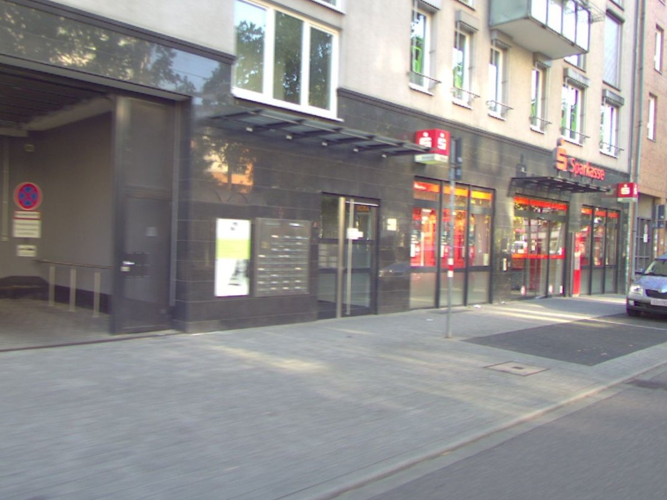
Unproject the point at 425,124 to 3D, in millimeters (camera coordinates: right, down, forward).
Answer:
(1983, -2677, 13716)

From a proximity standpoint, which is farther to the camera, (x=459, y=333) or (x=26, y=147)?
(x=26, y=147)

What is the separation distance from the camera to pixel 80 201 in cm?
1149

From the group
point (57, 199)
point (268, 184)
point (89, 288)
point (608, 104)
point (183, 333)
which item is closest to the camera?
point (183, 333)

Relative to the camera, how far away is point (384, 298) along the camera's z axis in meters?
12.8

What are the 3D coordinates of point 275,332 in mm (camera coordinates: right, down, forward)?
(-917, 1240, 9330)

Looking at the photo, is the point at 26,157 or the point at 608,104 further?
the point at 608,104

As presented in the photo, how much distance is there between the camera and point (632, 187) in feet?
76.0

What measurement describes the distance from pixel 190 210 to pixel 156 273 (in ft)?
4.11

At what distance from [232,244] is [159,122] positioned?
222 centimetres

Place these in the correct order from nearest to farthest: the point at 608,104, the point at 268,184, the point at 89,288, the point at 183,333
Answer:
the point at 183,333 < the point at 268,184 < the point at 89,288 < the point at 608,104

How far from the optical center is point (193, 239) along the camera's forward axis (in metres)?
9.07

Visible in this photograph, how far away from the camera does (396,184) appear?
508 inches

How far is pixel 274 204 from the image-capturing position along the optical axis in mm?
10321

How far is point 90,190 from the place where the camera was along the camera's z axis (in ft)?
36.8

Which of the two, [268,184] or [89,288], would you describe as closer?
[268,184]

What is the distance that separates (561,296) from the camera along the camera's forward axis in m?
18.9

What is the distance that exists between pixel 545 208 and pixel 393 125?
10561 millimetres

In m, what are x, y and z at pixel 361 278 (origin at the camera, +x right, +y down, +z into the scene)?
(0.59, 0.63, 13.69)

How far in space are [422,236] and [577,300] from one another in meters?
5.96

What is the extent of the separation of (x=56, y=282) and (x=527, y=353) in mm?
9230

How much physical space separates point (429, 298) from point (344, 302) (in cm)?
483

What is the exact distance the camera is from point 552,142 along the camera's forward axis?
18.7 meters
